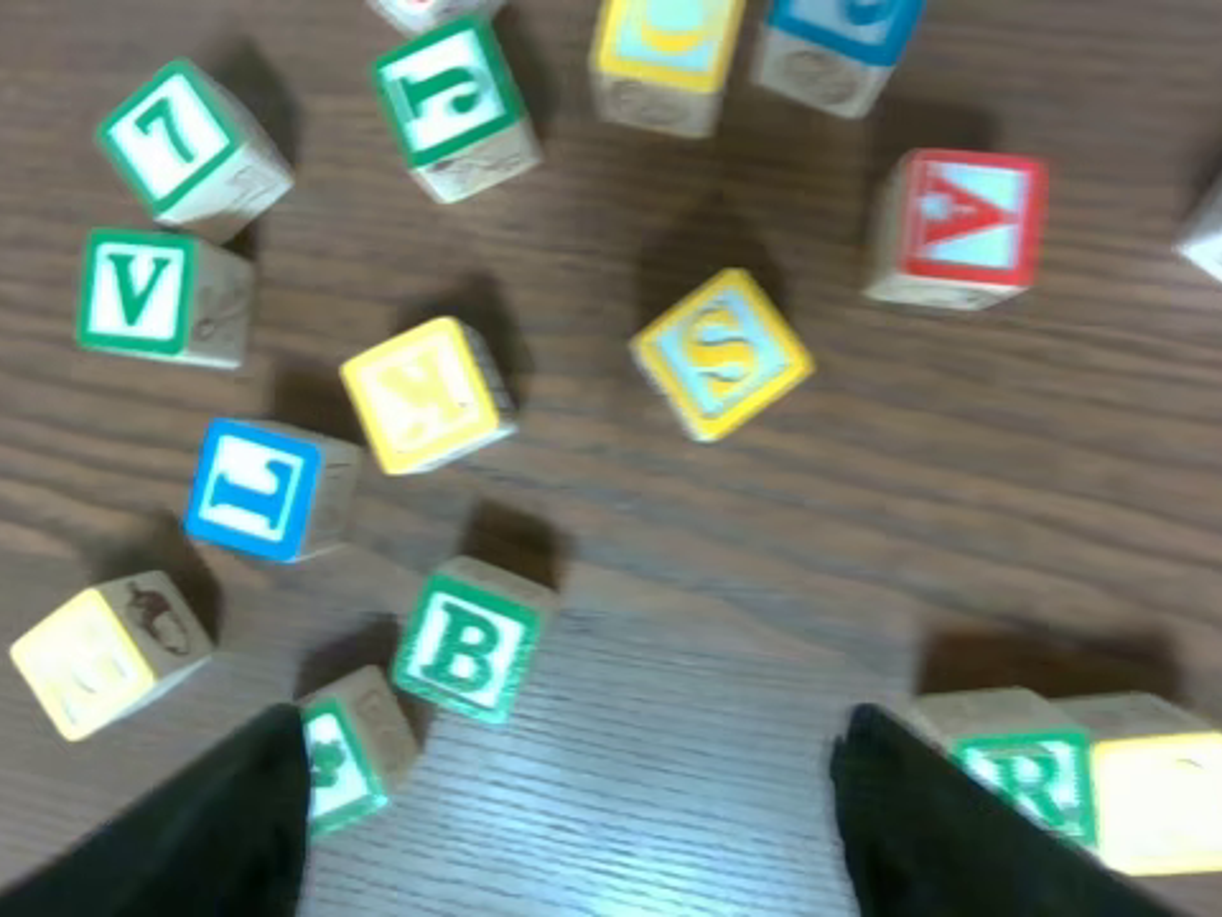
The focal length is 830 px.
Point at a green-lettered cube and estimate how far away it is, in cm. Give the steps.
Pixel: (166, 289)
Edges: (158, 357), (173, 236)
Apparent span = sqrt((173 - 158)^2 + (357 - 236)^2) = 122 px
Physical span ≈ 3.0 cm
Distance = focal length * physical span / apparent span = 830 * 3.0 / 122 = 20.4 cm
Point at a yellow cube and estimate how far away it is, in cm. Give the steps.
Pixel: (721, 355)
Edges: (664, 396), (778, 314)
Apparent span = sqrt((778 - 664)^2 + (396 - 314)^2) = 140 px
Physical span ≈ 3.2 cm
Distance = focal length * physical span / apparent span = 830 * 3.2 / 140 = 19.0 cm
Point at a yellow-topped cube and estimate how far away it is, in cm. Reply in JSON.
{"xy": [1167, 765], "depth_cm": 18.0}
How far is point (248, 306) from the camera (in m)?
0.23
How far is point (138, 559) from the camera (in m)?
0.24
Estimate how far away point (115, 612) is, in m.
0.21
